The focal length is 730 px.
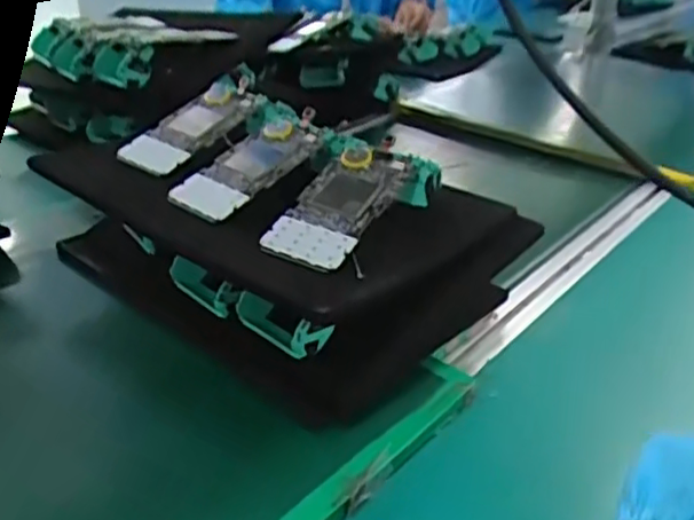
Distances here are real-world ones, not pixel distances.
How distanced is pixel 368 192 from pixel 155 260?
0.212 meters

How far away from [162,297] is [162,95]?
372 mm

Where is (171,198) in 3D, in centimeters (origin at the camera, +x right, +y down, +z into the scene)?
(-14.1, -4.9, 59.0)

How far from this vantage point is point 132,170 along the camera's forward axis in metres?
0.640

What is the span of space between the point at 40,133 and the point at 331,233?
2.265 ft

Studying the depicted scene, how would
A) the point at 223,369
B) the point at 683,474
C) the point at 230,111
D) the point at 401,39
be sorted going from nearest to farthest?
the point at 683,474 → the point at 223,369 → the point at 230,111 → the point at 401,39

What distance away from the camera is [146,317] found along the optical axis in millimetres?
607

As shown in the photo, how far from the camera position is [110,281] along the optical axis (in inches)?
25.49

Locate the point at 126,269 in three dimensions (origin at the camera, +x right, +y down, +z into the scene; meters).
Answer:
(-0.195, 0.009, 0.651)

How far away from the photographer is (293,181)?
0.598 metres

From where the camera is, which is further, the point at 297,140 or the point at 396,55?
the point at 396,55

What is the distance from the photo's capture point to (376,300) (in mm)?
506

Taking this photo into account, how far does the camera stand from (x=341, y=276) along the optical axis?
50.0 cm

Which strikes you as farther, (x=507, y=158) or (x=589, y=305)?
(x=507, y=158)

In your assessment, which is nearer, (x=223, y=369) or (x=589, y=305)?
(x=223, y=369)

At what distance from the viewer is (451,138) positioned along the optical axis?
1.087 m

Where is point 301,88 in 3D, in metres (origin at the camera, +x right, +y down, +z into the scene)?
(-0.072, -0.272, 1.168)

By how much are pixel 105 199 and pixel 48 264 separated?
0.581ft

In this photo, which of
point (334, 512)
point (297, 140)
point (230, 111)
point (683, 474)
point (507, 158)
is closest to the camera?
point (683, 474)

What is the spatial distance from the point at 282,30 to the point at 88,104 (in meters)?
0.328

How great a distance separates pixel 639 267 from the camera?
892mm

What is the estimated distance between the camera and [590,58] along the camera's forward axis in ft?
5.585

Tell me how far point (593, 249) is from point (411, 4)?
2.669 feet
